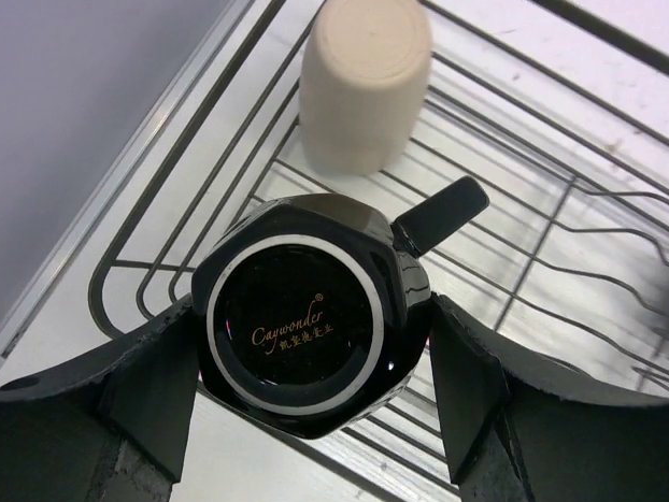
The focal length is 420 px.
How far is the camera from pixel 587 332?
1.010 feet

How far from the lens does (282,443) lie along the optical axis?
0.957 feet

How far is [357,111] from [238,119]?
0.145 metres

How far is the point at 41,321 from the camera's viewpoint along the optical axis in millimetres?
291

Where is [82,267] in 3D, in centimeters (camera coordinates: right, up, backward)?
(-17.9, -1.1, -29.8)

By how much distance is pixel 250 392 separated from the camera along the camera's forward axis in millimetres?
120

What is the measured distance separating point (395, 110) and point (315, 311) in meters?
0.121

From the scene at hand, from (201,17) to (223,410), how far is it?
293 millimetres

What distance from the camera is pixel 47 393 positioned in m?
0.071

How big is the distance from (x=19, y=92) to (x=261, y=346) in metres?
0.233

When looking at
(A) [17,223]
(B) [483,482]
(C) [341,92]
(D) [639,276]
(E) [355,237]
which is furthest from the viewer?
(D) [639,276]

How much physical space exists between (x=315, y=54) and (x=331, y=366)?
13.8cm

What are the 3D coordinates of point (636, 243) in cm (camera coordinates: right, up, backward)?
(23.2, 0.6, -31.6)

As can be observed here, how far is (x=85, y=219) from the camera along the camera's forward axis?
0.306m

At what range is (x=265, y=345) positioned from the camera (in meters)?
0.121

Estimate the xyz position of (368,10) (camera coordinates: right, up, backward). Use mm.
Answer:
(15, 106, -184)

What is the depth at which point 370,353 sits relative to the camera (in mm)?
116

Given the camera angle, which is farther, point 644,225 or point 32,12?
point 644,225

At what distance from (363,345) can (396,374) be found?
0.044 ft

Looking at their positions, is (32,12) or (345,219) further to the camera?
(32,12)

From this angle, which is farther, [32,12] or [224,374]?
[32,12]

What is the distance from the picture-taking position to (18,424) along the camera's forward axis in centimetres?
6.3

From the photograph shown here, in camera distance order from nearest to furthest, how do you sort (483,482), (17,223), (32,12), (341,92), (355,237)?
(483,482) < (355,237) < (341,92) < (32,12) < (17,223)
